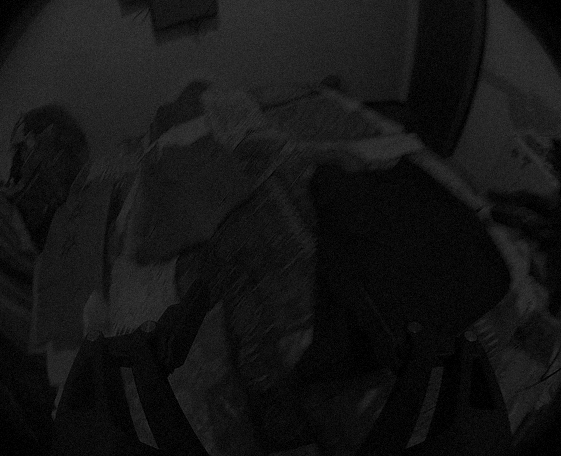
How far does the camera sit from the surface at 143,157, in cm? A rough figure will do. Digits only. 54
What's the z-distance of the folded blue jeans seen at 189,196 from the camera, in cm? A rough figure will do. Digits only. 39
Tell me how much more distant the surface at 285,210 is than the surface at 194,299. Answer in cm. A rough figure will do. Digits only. 18
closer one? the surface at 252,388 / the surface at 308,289 surface at 252,388
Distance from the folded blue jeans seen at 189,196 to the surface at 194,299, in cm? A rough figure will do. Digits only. 35
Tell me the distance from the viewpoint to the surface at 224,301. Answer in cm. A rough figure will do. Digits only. 22
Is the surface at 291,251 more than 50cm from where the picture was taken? No
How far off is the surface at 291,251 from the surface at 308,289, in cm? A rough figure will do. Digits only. 5
